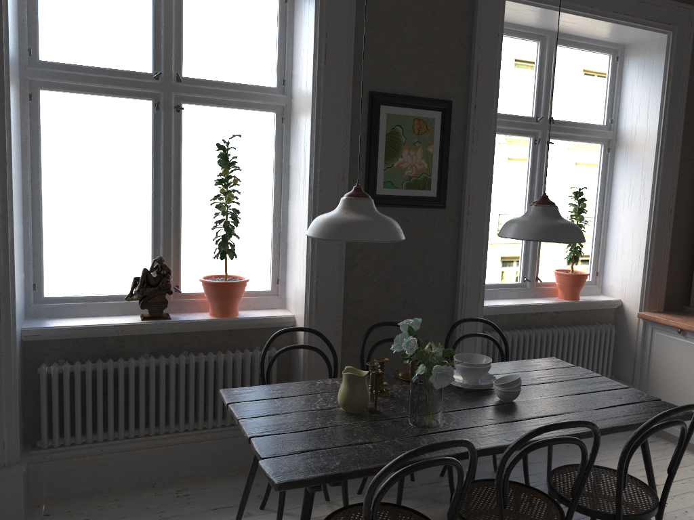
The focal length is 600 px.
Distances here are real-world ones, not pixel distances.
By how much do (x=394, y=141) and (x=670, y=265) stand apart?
7.91 feet

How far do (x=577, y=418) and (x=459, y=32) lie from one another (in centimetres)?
218

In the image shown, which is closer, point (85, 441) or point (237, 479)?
point (85, 441)

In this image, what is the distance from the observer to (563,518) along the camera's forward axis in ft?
7.38

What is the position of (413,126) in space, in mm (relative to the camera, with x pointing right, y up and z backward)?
(225, 749, -3357)

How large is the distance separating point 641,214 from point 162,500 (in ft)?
11.7

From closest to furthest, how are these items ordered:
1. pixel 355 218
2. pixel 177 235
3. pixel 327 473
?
pixel 327 473 → pixel 355 218 → pixel 177 235

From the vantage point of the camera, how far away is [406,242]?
11.3 ft

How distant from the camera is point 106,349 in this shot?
3051 millimetres

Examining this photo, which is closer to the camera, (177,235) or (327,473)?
(327,473)

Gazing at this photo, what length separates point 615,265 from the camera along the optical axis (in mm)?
4496

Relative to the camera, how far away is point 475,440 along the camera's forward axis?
7.35 feet

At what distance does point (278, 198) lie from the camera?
11.5 feet

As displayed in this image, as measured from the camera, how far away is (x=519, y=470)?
3.59 m

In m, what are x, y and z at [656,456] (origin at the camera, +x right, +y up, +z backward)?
(1.83, -1.27, -3.88)

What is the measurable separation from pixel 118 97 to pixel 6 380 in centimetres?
148

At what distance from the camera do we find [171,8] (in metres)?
3.11

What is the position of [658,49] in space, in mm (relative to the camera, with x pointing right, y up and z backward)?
(1967, 1454, -4136)

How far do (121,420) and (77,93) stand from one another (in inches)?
65.5

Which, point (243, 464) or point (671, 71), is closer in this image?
point (243, 464)

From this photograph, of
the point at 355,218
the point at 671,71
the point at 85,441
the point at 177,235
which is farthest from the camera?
the point at 671,71

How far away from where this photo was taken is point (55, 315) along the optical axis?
3072 millimetres

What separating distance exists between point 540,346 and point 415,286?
1203 millimetres
